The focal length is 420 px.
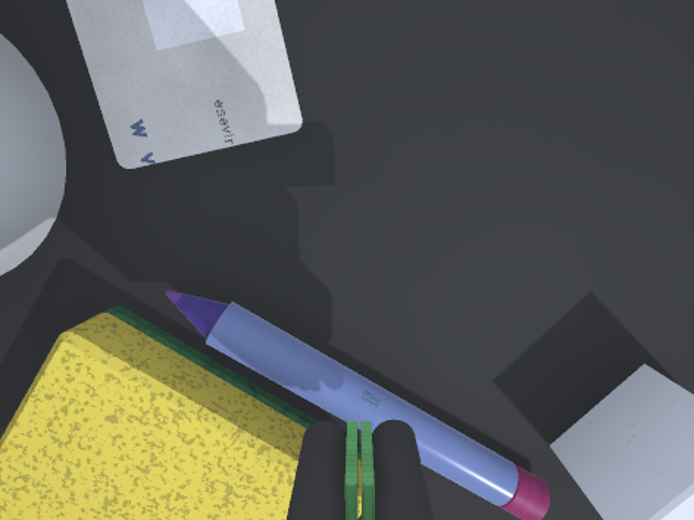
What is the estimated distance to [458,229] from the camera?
0.125 metres

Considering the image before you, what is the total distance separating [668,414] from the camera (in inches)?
4.42

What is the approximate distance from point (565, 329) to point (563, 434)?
35mm

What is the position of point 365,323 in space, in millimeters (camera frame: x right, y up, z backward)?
(6, -20, -131)

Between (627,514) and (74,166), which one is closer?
(627,514)

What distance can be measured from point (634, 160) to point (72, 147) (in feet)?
0.530

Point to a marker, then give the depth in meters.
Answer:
(363, 403), 0.122 meters

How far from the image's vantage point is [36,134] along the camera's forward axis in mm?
113

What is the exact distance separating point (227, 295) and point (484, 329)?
0.080 metres

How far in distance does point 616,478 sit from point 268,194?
12.4 cm

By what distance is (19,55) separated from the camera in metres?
0.119

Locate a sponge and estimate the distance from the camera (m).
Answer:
(141, 438), 0.111 m

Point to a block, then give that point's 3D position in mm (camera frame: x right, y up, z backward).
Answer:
[680, 463], at (82, -50, -101)

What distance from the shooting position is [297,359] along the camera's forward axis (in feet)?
0.396

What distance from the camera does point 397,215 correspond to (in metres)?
0.125

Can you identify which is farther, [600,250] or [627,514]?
[600,250]

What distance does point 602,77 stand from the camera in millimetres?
117

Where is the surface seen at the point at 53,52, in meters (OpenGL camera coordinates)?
(-0.080, 0.057, -0.119)

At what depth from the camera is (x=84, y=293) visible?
0.432ft
